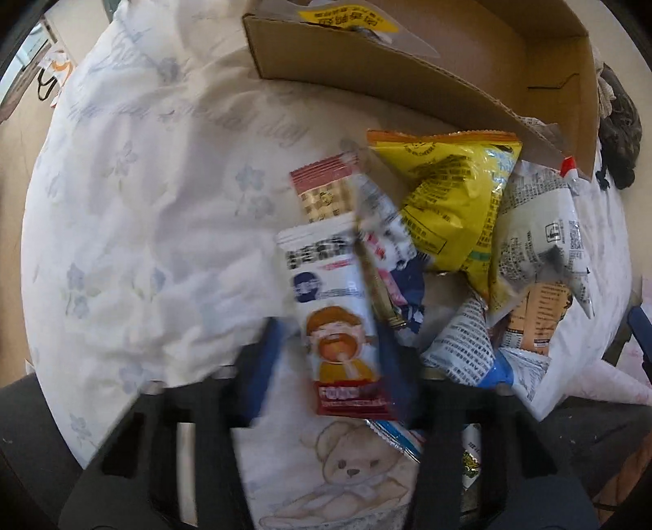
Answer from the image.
Operator: Point <406, 60> vs point <181, 99>: is the first one farther from the camera?
Robot: No
Operator: Which object lies further away from the lens, point <517, 306> or the flowered bed sheet at pixel <135, 228>? Answer in a sentence.
Robot: When point <517, 306> and the flowered bed sheet at pixel <135, 228> are compared by camera distance, the farther is point <517, 306>.
Operator: How far away from the viewer does the yellow bag at pixel <452, 196> sit? [centimetres] Answer in a sentence.
Robot: Along the camera's viewing axis, the yellow bag at pixel <452, 196> is 9.5 cm out.
